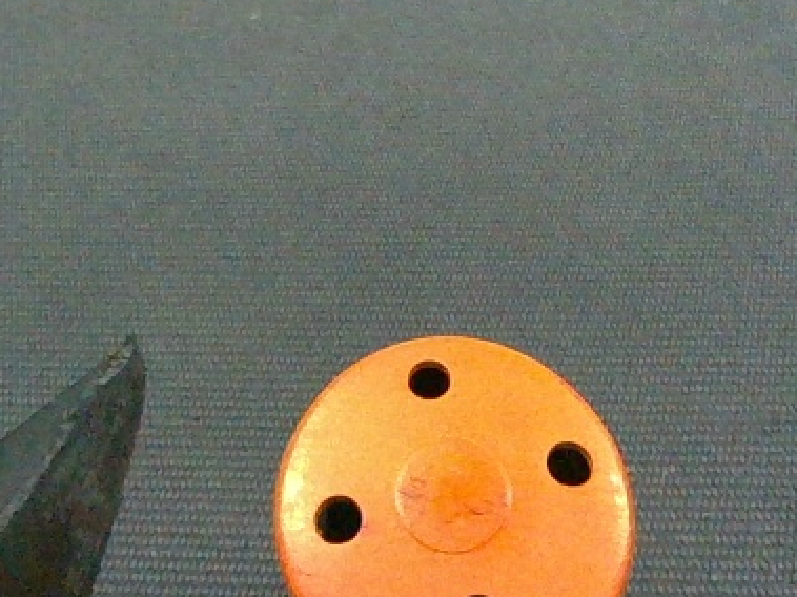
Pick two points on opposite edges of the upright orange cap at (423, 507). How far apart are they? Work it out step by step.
Actual size: about 4.3 cm
Endpoints: (276, 507), (634, 507)
Apparent size = 634 - 276 = 358 px
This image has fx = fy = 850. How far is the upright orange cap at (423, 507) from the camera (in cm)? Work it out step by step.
Distance = focal length * actual size / apparent size = 850 * 4.3 / 358 = 10.2 cm
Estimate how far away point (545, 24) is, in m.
0.297
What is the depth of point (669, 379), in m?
0.200
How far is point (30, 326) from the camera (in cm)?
21.9
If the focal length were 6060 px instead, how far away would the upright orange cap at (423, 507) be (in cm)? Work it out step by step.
Distance = focal length * actual size / apparent size = 6060 * 4.3 / 358 = 72.8 cm
